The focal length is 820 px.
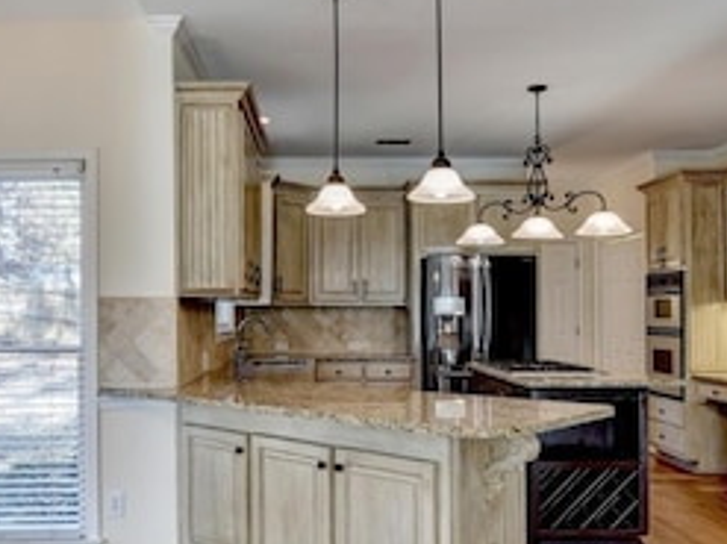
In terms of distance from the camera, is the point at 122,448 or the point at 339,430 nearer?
the point at 339,430

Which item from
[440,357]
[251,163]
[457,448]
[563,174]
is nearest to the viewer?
[457,448]

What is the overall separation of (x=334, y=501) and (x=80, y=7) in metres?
2.51

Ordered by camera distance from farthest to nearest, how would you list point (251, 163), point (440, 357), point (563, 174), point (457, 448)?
point (563, 174) > point (440, 357) > point (251, 163) > point (457, 448)

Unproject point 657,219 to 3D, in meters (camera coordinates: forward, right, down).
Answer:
(6.98, 2.45, -0.43)

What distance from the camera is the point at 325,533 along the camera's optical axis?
319 centimetres

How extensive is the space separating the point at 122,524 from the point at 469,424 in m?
1.98

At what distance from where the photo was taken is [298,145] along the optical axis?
270 inches

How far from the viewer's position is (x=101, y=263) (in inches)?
153

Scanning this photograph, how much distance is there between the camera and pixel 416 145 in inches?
269

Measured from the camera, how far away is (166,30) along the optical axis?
154 inches

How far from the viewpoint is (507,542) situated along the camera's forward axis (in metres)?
3.10

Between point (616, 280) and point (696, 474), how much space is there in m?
1.94

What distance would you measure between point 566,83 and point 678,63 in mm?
657

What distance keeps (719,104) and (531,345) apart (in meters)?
2.45

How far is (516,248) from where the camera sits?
731cm

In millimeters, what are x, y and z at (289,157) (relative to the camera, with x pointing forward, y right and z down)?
(7326, -669, -1011)

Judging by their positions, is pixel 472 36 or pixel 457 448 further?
pixel 472 36

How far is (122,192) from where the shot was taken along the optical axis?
3898 mm

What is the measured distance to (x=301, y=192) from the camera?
6.70 m

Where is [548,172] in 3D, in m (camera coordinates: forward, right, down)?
(8.07, 1.78, -0.96)

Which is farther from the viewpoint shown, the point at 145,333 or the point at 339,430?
the point at 145,333

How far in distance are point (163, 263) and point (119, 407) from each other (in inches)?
28.2
